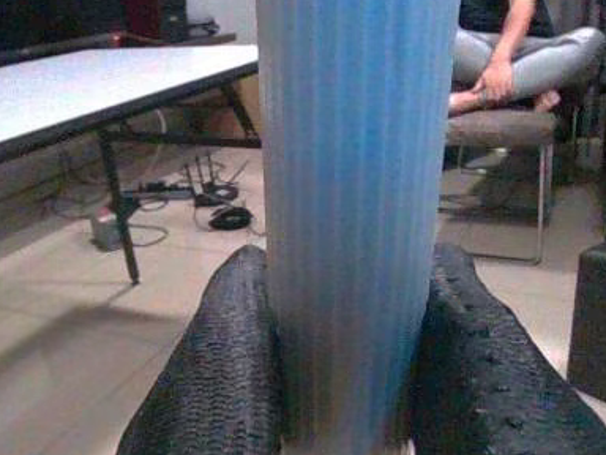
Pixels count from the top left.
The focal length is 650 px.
Tell me if the handle @ (x=355, y=138) is beyond 20 centimetres from the camera.
A. Yes
B. No
=> B. No
How far does the camera sit from the spot at (x=254, y=414)?
A. 1.6 centimetres
B. 0.8 centimetres
C. 3.3 centimetres
D. 6.5 centimetres
=> D. 6.5 centimetres
Need depth of the spot at (x=262, y=356) from the camera.
A. 24.4 centimetres
B. 13.5 centimetres
C. 7.5 centimetres
D. 44.1 centimetres
=> C. 7.5 centimetres
What's the distance to the spot at (x=359, y=348) from the camera position?
A. 13.0 centimetres
B. 4.4 centimetres
C. 22.1 centimetres
D. 7.6 centimetres
=> D. 7.6 centimetres
Along the optical axis, what's the offset from the spot at (x=384, y=330) to the spot at (x=594, y=256)?
A. 49.2 centimetres
B. 107.2 centimetres
=> B. 107.2 centimetres
how far away is the spot at (x=460, y=349) from the camera in this shot
A. 7.3 centimetres
B. 4.9 centimetres
=> A. 7.3 centimetres
How far does the spot at (x=291, y=32) lie from the point of view of this shot?
A. 4.6 centimetres
B. 6.4 centimetres
C. 3.2 centimetres
D. 9.1 centimetres
=> B. 6.4 centimetres
What's the 3D distance the handle @ (x=355, y=138) to the spot at (x=594, y=256)?
A. 119.6 centimetres
B. 169.4 centimetres
=> A. 119.6 centimetres
